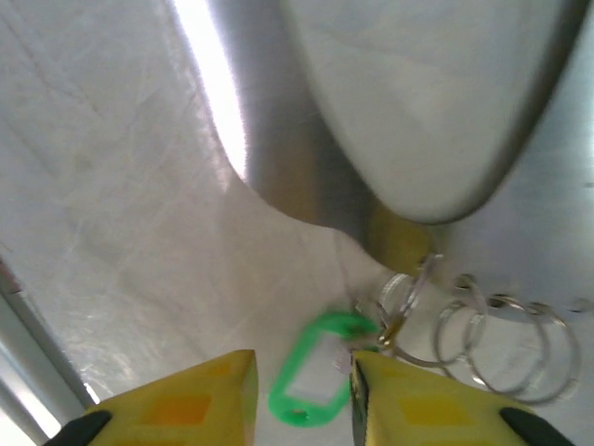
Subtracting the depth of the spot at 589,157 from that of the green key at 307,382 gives 3.9 centimetres.
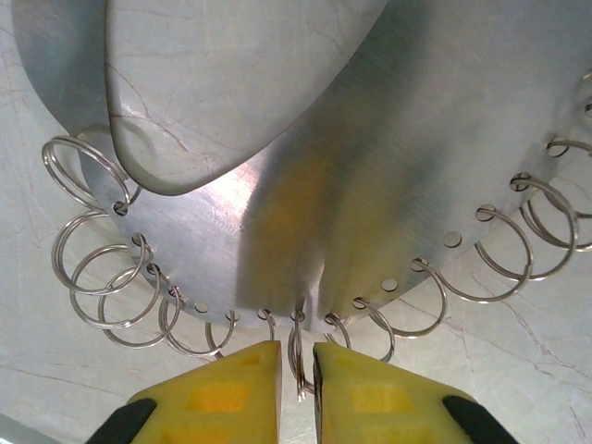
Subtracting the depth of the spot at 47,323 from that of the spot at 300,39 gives -4.8 centimetres.
